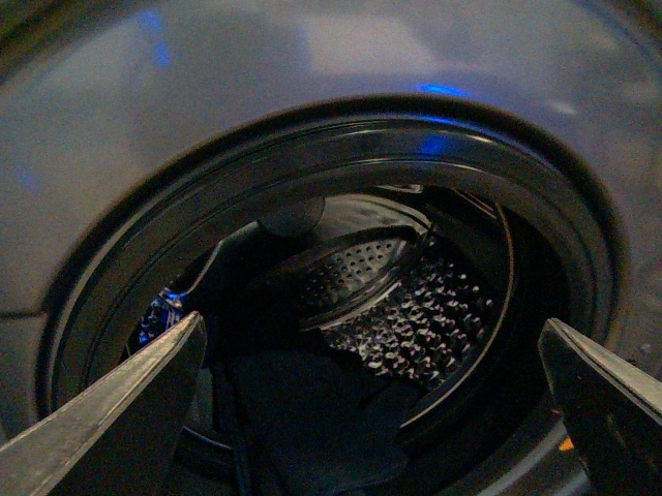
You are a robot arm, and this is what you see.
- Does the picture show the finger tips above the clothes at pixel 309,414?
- Yes.
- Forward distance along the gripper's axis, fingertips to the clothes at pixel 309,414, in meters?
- 0.237 m or so.
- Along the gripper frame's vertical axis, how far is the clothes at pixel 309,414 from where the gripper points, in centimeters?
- Move 32.9 cm down.
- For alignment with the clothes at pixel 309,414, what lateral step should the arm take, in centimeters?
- About 3.4 cm to the left, I think.
